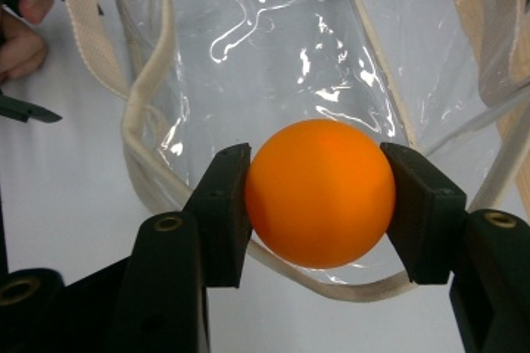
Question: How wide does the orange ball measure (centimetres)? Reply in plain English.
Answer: To grasp the orange ball, the gripper must open about 4.3 cm.

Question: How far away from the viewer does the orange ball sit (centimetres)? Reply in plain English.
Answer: Seen from the camera, the orange ball lies at a depth of 8.4 cm.

